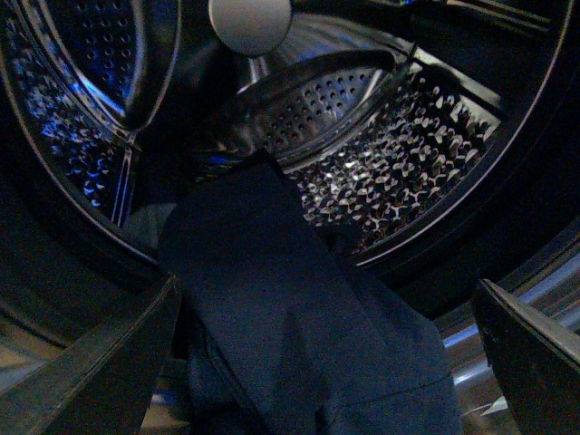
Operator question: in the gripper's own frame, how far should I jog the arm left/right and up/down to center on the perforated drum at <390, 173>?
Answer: You'd move 0.130 m right and 0.125 m down.
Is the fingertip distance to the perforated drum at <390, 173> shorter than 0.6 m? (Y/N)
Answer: Y
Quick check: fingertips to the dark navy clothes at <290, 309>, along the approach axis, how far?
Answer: 0.112 m in the pointing direction.
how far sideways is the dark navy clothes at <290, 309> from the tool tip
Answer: Just about 0.010 m left.
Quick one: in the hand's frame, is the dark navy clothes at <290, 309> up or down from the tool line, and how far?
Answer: That's 0.114 m down, gripper frame.
